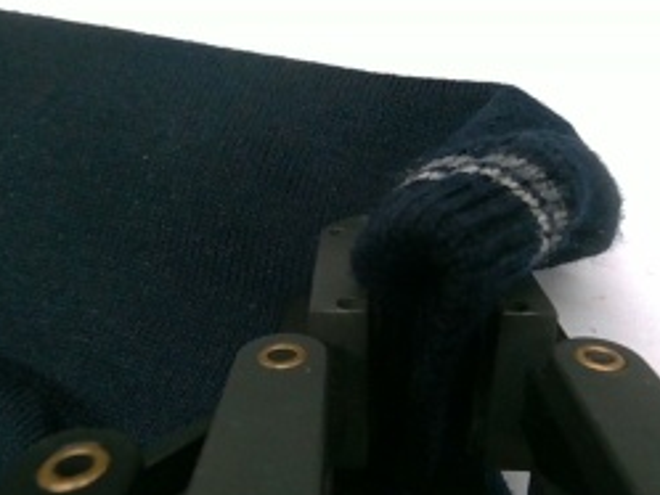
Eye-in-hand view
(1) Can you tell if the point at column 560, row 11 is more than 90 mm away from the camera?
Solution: Yes
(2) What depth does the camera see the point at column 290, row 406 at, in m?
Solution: 0.065
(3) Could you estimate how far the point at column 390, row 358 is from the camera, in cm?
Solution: 8.9
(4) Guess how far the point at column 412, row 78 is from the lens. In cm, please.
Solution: 14.8
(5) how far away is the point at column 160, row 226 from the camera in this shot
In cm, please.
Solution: 15.0
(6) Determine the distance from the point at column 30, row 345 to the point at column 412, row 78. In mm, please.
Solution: 119
